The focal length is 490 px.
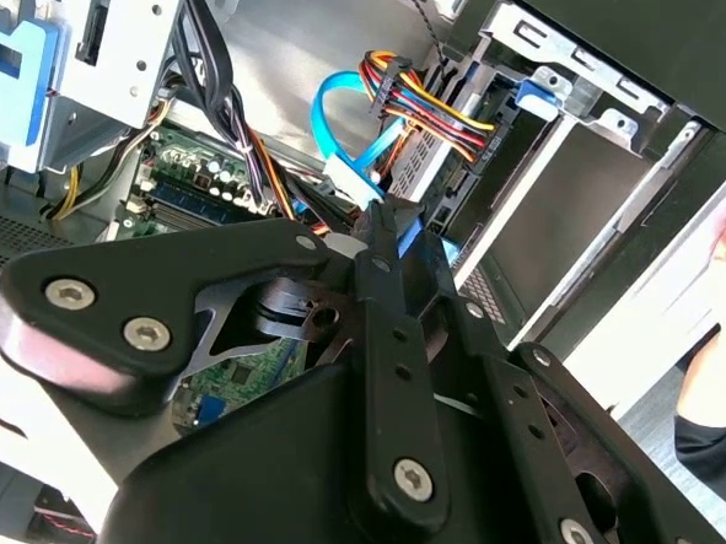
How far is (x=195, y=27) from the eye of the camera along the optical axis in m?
0.204

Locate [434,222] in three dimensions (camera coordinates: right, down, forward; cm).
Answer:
(3.3, -2.3, 22.5)

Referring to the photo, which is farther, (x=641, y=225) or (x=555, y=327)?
(x=555, y=327)

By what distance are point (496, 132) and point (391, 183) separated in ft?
0.299

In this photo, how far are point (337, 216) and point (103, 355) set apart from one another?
9.75 inches

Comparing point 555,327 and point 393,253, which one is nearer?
point 393,253

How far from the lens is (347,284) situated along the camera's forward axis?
0.115 m

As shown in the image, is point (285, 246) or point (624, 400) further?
point (624, 400)

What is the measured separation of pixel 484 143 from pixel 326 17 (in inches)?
7.05

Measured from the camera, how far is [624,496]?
9.0 centimetres

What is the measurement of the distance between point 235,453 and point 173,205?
303 millimetres

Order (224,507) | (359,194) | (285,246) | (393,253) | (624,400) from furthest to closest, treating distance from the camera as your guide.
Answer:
(624,400), (359,194), (393,253), (285,246), (224,507)

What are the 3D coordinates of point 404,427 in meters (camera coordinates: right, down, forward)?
(0.006, 0.023, 0.071)

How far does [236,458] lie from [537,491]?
43 millimetres

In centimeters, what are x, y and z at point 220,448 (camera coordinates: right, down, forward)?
(-1.9, 2.3, 6.3)

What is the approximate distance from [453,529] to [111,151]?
356 mm

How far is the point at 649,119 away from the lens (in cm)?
19.4

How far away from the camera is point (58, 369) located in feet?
0.214

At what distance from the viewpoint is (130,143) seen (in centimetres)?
33.0

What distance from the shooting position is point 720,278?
1.339 ft

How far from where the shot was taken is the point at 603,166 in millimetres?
259

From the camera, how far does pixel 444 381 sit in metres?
0.111

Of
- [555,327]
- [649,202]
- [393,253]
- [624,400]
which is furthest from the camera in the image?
[624,400]
